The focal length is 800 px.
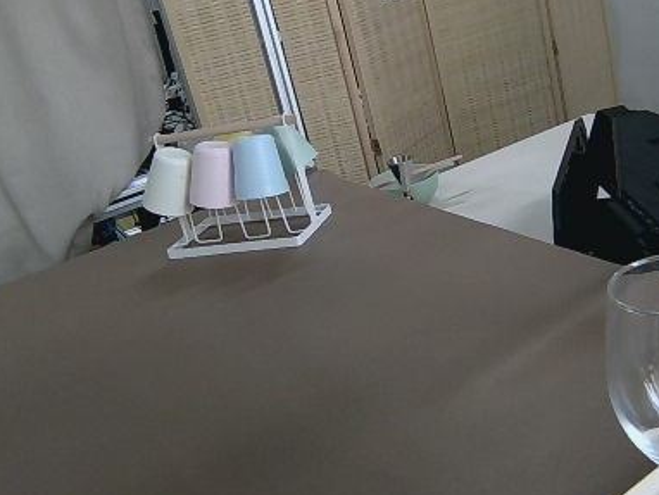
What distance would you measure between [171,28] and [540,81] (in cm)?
116.2

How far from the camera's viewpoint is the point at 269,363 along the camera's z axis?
33.03 inches

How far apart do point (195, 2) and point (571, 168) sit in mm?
1144

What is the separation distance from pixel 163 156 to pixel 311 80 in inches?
32.74

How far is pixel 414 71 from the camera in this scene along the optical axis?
7.092 ft

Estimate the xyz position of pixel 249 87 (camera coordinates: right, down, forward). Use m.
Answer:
(-0.194, -0.390, 1.937)

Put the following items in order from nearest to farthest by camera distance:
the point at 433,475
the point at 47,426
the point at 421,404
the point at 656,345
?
the point at 656,345 → the point at 433,475 → the point at 421,404 → the point at 47,426

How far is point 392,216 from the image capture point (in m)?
1.159

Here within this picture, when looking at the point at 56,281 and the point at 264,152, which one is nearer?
the point at 264,152

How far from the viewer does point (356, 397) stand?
0.730m

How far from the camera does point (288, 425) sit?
71.8 centimetres

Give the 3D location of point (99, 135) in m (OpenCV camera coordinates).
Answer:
(-0.535, -0.262, 1.889)

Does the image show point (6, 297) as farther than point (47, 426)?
Yes

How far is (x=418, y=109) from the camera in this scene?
85.79 inches

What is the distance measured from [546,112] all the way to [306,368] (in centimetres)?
186.7

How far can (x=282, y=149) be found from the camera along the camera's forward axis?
115.8 cm

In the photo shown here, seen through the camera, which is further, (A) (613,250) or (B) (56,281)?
(B) (56,281)

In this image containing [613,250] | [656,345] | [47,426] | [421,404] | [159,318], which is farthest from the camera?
[159,318]

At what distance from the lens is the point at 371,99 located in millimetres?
1985

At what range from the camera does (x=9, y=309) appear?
1.218 m

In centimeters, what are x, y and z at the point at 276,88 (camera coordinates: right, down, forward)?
(-9.4, -28.6, 143.5)

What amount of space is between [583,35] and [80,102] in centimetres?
157.0

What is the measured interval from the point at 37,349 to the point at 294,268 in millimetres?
339
